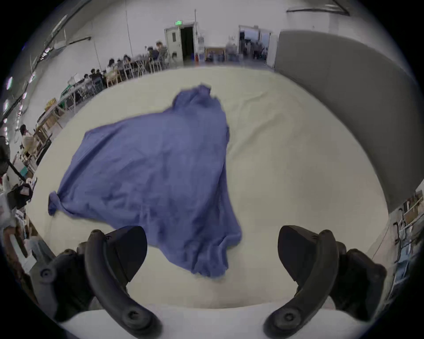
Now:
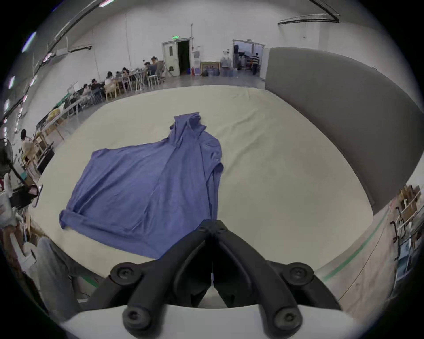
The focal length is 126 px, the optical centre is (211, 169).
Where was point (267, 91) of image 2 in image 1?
[278, 73]
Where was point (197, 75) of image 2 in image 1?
[202, 61]
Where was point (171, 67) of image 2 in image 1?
[174, 53]
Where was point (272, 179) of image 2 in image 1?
[294, 162]
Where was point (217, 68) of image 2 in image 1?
[222, 54]
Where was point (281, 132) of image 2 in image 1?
[297, 112]
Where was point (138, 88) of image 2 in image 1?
[140, 75]
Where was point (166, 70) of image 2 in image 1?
[169, 57]
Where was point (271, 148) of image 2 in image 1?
[289, 128]
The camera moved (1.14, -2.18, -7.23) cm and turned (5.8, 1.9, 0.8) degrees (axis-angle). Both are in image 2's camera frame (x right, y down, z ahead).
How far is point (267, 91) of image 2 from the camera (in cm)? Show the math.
Same point in image 1: (278, 73)
Lens distortion: too large to triangulate
Depth by eye ≈ 105.9 cm
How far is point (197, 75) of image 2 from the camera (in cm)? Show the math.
Same point in image 1: (202, 61)
Lens distortion: too large to triangulate
Depth by eye ≈ 517.5 cm
